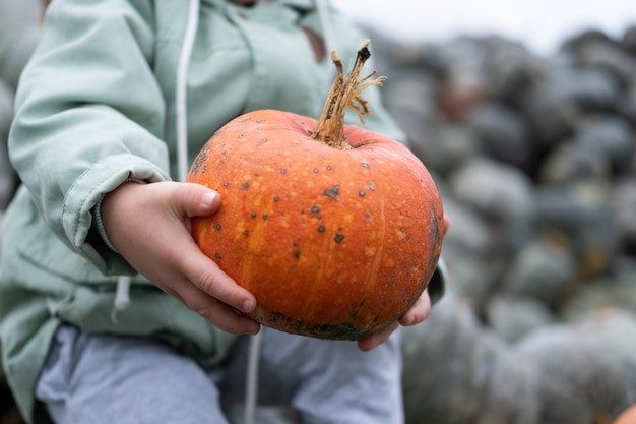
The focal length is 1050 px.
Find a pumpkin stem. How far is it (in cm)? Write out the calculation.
Location: (345, 100)
Edge pixels: (327, 144), (368, 40)
Size in the image = √((368 - 327)² + (144 - 40)²) = 112 px
True size ≈ 7.6 cm
Distance = focal length · true size / size in the image = 1050 · 7.6 / 112 = 71.2 cm
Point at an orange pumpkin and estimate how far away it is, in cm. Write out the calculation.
Location: (320, 216)
Edge pixels: (237, 118), (403, 311)
Size in the image = √((403 - 237)² + (311 - 118)²) = 255 px
True size ≈ 16.5 cm
Distance = focal length · true size / size in the image = 1050 · 16.5 / 255 = 67.9 cm
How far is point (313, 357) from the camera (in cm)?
90.8
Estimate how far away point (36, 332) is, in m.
0.867
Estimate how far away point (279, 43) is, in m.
0.918
